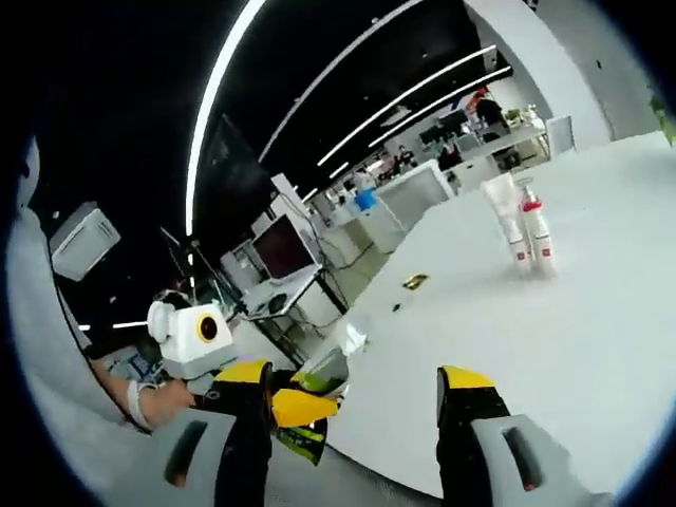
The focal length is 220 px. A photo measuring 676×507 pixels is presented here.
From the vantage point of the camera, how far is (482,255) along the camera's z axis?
1.567 feet

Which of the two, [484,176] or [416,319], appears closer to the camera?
[416,319]

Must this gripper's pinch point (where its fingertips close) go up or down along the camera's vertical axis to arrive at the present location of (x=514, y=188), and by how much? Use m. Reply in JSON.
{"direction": "up", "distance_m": 0.182}

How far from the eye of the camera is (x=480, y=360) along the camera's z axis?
0.26 metres

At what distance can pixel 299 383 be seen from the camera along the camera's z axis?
0.520 feet

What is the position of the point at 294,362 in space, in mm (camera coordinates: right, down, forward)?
(-468, 788, 1638)

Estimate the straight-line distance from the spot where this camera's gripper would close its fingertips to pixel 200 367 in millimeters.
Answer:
152

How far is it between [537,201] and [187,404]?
52.5cm

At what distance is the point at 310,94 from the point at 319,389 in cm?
361.0

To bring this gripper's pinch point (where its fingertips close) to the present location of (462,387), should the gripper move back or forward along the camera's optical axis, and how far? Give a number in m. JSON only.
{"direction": "back", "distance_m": 0.053}

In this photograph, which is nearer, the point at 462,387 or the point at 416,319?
the point at 462,387

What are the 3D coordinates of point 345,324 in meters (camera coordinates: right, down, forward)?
(-0.018, 0.168, 0.613)

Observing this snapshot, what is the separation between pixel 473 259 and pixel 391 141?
17.438 ft

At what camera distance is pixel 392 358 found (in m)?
0.39

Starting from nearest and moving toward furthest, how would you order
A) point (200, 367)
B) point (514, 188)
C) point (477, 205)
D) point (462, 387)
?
point (462, 387) → point (200, 367) → point (514, 188) → point (477, 205)

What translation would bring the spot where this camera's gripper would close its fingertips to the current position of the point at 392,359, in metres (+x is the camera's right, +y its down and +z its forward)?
(0.063, 0.119, 0.255)

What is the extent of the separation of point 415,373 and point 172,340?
334mm

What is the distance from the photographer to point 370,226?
3167 mm

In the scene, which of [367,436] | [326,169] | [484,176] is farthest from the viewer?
[326,169]

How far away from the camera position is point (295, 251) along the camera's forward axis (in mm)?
840

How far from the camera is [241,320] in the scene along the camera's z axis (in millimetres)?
1619

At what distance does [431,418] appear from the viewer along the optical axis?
0.748 feet

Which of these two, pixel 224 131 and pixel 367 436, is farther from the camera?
pixel 224 131

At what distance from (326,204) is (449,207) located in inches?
174.64

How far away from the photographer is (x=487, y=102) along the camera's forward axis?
2675 mm

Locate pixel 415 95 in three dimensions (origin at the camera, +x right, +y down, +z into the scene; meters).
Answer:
(1.496, -4.008, 3.999)

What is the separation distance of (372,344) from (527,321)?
318 mm
